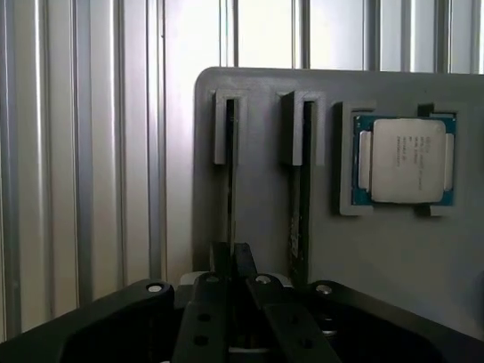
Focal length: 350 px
the silver-lidded processor chip at [408, 145] width across = 4 cm
